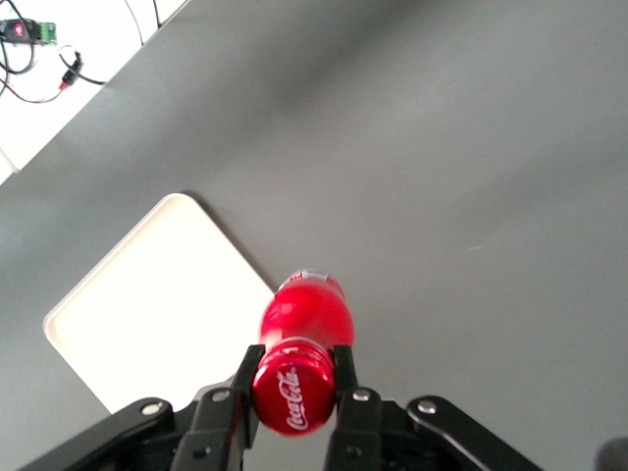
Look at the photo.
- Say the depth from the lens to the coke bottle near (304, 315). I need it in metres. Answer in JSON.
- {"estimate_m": 0.158}
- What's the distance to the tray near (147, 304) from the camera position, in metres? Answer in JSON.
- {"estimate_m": 0.595}
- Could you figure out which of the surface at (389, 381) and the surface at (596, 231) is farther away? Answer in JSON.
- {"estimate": "surface at (389, 381)"}
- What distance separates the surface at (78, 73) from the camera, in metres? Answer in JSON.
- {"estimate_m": 0.554}
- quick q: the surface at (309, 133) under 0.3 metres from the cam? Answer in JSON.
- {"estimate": false}
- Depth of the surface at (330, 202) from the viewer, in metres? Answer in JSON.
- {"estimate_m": 0.516}
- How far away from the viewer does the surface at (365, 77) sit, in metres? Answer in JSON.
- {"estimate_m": 0.479}
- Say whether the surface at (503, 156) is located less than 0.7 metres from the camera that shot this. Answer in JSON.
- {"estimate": true}
